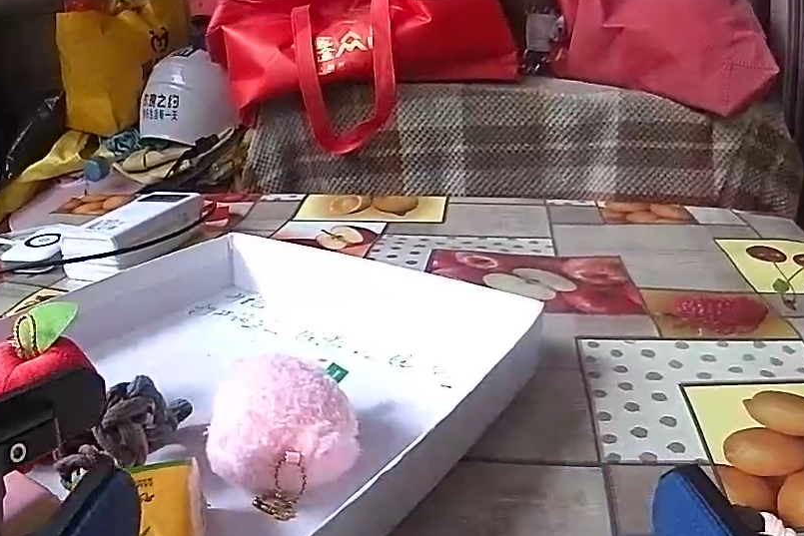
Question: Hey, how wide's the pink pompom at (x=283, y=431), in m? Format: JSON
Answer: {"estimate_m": 0.060}

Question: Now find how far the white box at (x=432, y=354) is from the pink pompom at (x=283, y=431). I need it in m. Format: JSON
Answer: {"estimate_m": 0.141}

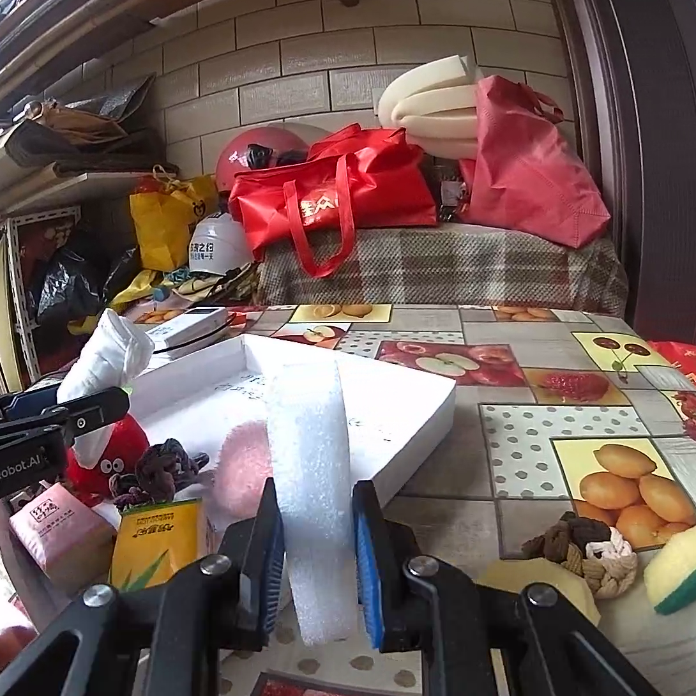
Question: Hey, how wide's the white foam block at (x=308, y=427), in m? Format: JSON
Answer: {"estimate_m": 0.019}

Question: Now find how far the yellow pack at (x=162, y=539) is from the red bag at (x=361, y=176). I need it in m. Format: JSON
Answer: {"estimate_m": 0.681}

